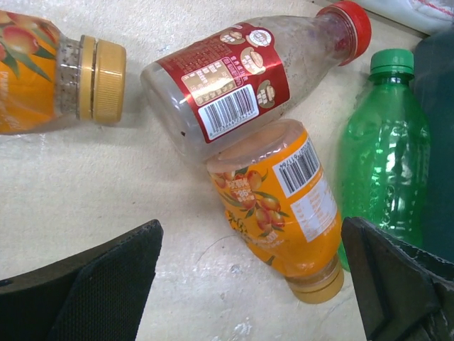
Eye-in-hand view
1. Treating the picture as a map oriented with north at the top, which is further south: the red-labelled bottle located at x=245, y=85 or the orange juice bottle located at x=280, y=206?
the orange juice bottle
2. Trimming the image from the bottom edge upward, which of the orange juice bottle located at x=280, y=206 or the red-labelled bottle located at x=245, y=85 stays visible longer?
the red-labelled bottle
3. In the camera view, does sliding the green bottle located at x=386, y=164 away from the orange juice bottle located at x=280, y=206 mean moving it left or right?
right
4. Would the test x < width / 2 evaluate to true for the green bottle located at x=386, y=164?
no
